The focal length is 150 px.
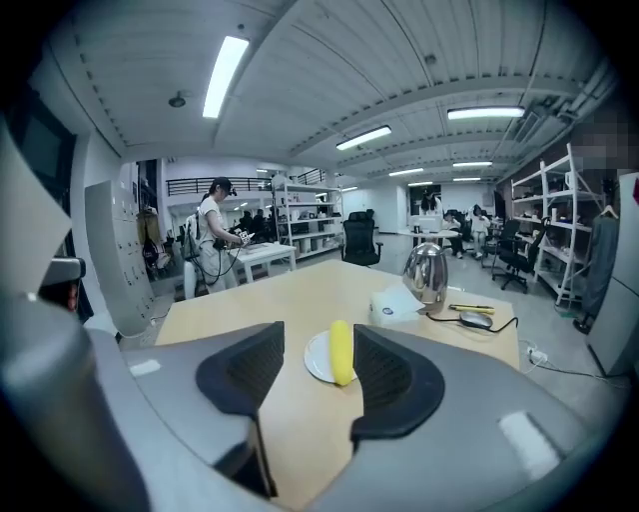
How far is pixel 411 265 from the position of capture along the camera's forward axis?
1.409 feet

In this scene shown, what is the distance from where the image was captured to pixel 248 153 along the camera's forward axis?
283.7 centimetres

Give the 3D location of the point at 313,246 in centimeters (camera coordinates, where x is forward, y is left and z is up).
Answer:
(397.6, 18.5, 8.5)

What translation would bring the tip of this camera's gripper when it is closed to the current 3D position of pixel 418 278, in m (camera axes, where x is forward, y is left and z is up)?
(0.286, -0.297, -0.032)

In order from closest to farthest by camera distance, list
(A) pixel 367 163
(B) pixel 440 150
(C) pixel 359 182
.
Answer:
(B) pixel 440 150 → (A) pixel 367 163 → (C) pixel 359 182

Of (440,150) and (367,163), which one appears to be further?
(367,163)

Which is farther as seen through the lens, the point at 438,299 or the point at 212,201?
the point at 212,201

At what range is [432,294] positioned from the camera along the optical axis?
38.3 cm

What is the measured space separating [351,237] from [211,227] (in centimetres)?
191.6

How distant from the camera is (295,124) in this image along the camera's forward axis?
2309 millimetres

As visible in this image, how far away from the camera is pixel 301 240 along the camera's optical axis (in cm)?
367.7

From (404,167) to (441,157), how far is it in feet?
4.17

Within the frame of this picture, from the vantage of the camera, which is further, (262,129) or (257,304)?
(262,129)

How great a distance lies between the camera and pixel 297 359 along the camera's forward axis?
0.999 ft

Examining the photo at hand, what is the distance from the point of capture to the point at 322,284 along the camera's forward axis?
2.290 feet

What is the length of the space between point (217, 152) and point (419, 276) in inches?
148.00

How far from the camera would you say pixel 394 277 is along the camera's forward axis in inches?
27.17

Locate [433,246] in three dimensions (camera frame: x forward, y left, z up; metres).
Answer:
(0.402, -0.352, 0.010)

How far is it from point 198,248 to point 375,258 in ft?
6.97

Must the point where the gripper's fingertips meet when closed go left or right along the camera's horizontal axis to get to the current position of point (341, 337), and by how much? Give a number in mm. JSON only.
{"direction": "right", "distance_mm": 60}

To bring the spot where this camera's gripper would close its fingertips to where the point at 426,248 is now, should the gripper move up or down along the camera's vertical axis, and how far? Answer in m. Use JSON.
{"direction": "up", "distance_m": 0.057}

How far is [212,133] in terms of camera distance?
1.99m

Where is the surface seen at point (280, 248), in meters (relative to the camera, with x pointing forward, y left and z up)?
(1.587, 0.429, 0.013)

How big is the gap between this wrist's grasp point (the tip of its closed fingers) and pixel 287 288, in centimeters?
60.8

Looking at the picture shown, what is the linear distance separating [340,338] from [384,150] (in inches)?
182.00

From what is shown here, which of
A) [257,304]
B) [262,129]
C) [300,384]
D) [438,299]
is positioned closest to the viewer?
[300,384]

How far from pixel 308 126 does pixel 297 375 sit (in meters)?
3.41
